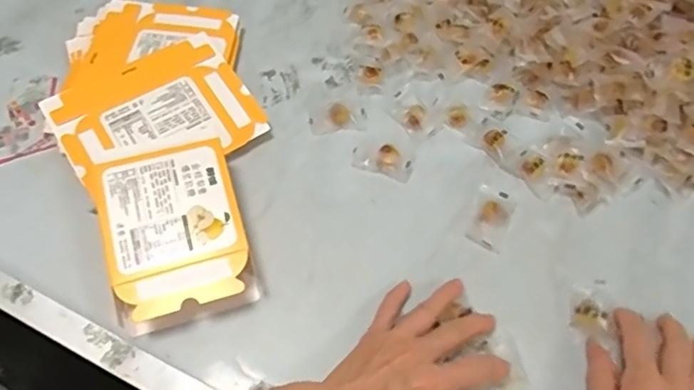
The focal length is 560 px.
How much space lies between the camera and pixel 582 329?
0.44 metres

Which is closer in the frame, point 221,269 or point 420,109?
point 221,269

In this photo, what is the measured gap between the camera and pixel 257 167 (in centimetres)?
52.2

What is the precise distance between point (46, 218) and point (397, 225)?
0.31 meters

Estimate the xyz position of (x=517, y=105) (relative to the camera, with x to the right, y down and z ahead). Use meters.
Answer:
(0.169, -0.088, 0.558)

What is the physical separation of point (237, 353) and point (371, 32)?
35.5 centimetres

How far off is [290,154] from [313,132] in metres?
0.03

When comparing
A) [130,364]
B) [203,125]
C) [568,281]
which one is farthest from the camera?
[203,125]

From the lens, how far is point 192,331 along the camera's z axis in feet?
1.46

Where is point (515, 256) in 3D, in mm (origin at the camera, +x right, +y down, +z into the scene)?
(143, 52, 478)

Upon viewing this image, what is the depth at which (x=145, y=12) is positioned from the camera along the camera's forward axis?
0.59 metres

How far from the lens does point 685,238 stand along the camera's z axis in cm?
49.1

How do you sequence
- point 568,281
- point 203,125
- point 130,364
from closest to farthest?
point 130,364 → point 568,281 → point 203,125

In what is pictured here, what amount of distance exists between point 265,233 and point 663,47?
0.41m

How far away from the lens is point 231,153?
1.703ft

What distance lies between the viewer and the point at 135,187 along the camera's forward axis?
45.3 cm

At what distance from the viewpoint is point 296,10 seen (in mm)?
628

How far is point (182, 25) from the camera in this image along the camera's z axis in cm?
58.3

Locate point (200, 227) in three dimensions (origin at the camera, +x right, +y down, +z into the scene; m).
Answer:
(-0.115, 0.026, 0.444)

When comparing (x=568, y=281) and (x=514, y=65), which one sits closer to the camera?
(x=568, y=281)

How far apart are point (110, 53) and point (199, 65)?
9.1cm

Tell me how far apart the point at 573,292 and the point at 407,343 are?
0.503 ft

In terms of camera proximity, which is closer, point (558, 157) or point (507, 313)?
point (507, 313)
